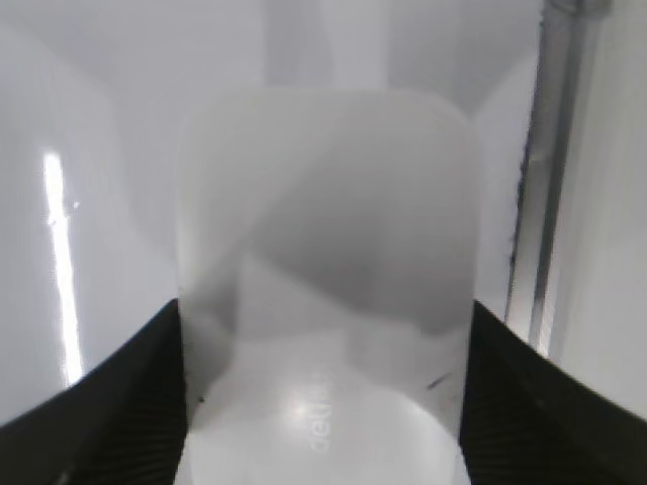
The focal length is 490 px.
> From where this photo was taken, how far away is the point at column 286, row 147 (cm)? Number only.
9.7
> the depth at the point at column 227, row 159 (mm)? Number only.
99
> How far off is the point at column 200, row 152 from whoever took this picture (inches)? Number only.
3.9
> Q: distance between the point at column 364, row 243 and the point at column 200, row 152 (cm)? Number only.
3.8
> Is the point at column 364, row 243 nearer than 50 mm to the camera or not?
No.
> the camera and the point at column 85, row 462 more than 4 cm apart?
Yes.
